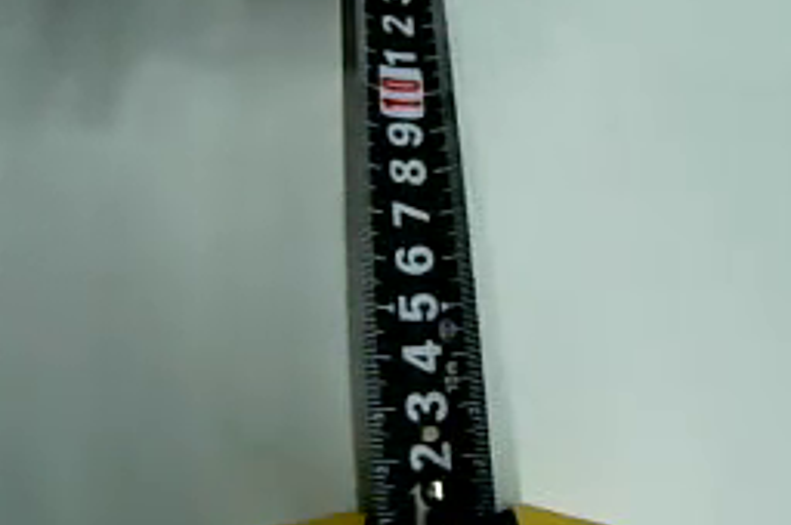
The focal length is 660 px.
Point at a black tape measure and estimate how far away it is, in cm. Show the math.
Pixel: (415, 335)
Endpoints: (354, 256), (468, 246)
Span in the image = sqrt((468 - 354)**2 + (256 - 246)**2) = 114 px
Real span ~ 2.2 cm
Distance from the camera = focal length * real span / span in the image = 660 * 2.2 / 114 = 12.7 cm
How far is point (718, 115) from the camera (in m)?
0.158
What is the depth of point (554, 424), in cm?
13.3
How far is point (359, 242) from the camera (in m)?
0.127
